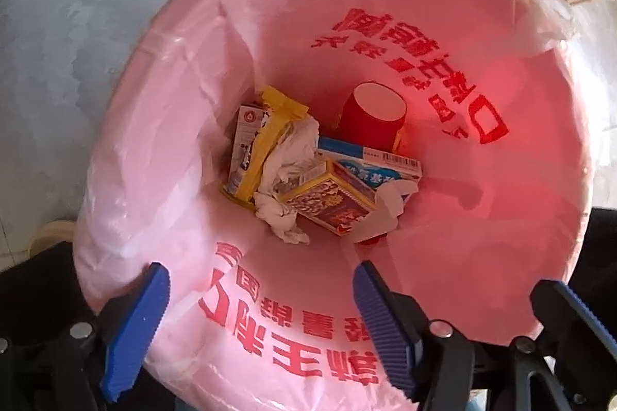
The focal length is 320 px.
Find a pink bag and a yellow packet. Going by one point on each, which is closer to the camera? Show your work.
Pink bag: at (314, 9), depth ≈ 14.4 cm
Yellow packet: at (282, 111), depth ≈ 26.1 cm
Compare the depths: 14.4 < 26.1
Closer: pink bag
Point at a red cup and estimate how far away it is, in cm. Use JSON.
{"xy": [373, 113], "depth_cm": 26.1}
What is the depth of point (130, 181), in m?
0.099
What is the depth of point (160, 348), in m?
0.109
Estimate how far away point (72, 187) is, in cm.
36.3
